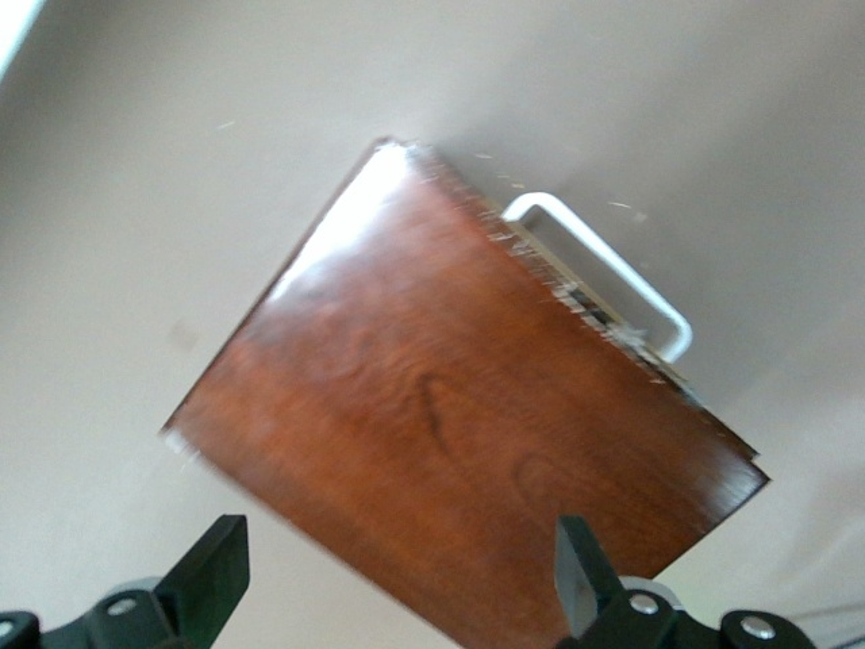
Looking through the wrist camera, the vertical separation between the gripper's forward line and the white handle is 0.05m up.
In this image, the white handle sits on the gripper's right.
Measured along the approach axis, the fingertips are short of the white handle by 0.24m.
